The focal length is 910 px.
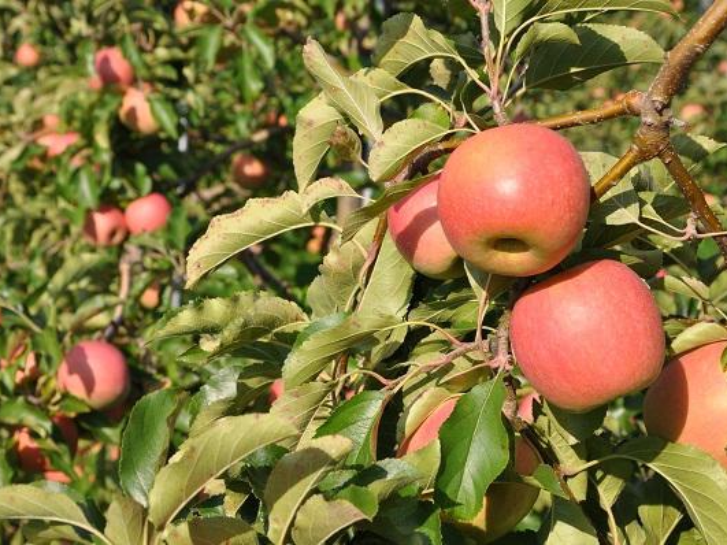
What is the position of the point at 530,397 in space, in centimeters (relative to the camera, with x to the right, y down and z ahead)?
(20, 15, 109)

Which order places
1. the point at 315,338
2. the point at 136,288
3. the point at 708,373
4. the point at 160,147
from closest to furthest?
the point at 315,338
the point at 708,373
the point at 136,288
the point at 160,147

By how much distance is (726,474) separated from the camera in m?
0.92

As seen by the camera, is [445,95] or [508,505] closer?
[508,505]

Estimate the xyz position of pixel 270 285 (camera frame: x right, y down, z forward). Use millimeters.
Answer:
(-286, 40, 2799)

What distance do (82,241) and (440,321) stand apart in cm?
204

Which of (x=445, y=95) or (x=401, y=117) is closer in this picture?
(x=445, y=95)

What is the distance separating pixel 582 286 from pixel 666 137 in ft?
0.52

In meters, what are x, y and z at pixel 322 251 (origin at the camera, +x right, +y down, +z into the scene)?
(-0.14, -0.07, 3.04)

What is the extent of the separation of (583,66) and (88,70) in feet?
6.90

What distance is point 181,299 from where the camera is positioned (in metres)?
2.51

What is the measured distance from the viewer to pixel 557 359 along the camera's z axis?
2.88 ft

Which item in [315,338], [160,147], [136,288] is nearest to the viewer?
[315,338]

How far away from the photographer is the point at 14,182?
3.31 m

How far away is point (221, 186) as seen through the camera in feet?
11.2

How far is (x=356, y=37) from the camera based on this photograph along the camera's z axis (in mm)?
2961

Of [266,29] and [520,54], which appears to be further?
[266,29]

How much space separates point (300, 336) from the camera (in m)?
0.95

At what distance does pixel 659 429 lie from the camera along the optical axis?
108 cm

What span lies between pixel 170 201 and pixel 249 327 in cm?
178

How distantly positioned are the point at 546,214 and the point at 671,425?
14.9 inches

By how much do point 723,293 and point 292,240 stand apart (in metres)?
1.98

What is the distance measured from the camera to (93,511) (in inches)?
35.6
